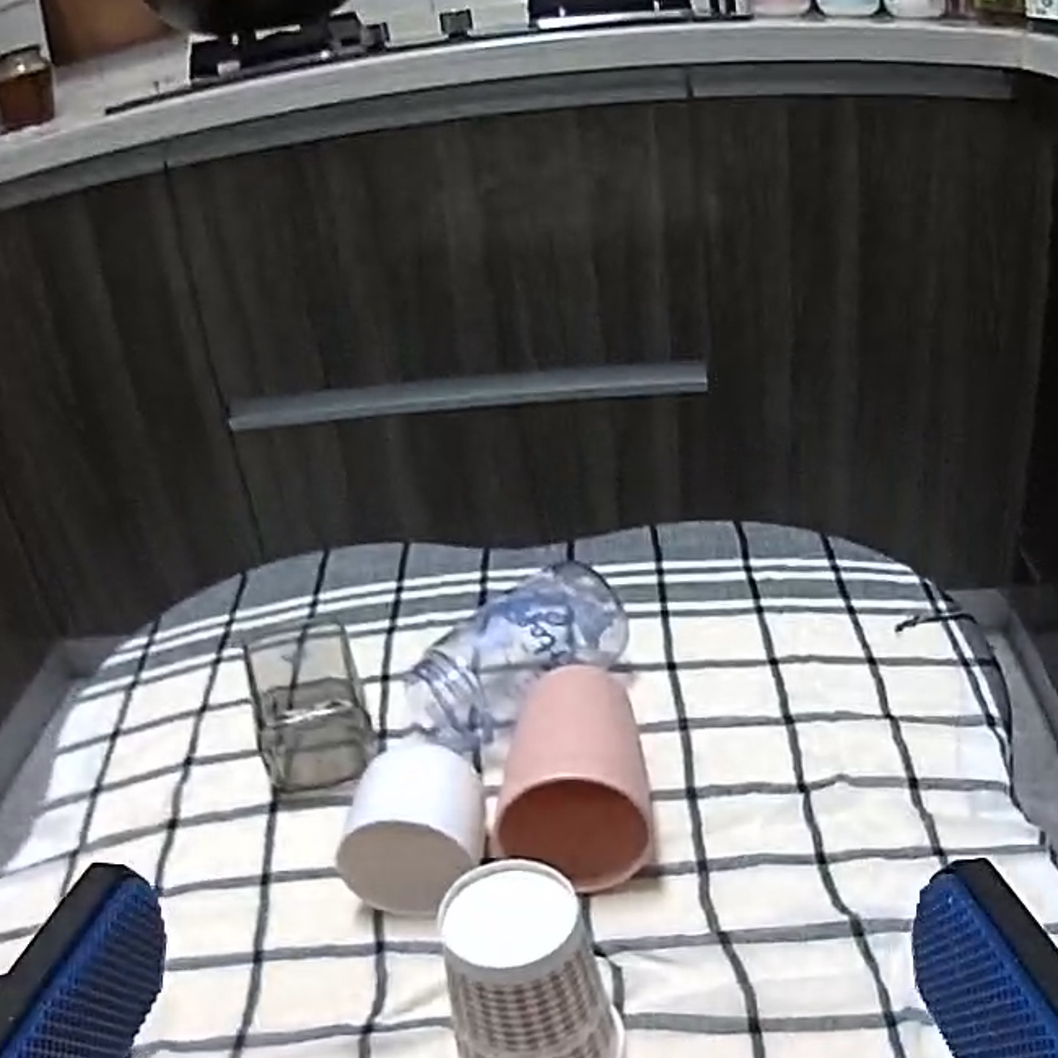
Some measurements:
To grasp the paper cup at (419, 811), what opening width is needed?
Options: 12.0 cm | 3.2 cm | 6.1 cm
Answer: 6.1 cm
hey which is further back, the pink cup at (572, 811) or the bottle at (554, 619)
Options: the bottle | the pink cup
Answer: the bottle
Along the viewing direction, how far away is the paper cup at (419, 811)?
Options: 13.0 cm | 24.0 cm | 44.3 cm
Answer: 44.3 cm
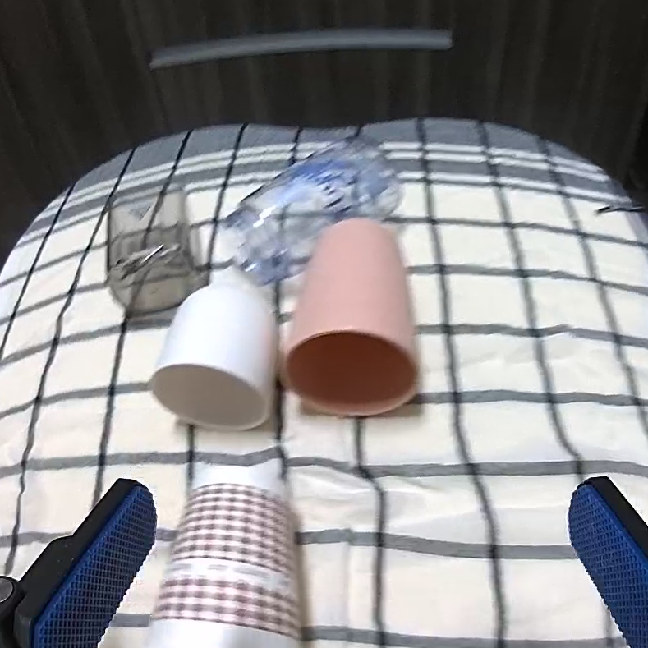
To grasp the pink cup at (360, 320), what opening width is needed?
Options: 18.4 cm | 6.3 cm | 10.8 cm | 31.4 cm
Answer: 6.3 cm
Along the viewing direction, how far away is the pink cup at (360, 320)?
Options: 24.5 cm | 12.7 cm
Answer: 24.5 cm
